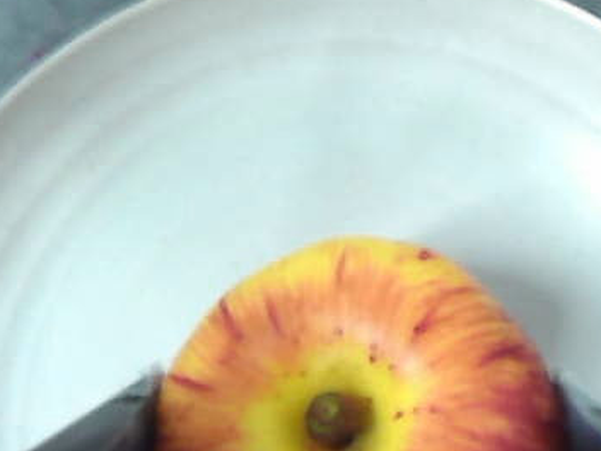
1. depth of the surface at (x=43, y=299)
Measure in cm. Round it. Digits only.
19
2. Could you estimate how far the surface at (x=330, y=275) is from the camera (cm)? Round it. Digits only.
12
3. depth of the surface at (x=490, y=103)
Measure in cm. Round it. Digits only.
17
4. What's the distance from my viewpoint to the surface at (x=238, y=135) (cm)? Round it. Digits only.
19
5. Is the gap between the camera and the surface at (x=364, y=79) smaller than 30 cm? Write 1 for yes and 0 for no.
1
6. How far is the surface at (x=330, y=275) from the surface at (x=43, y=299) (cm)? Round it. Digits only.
9
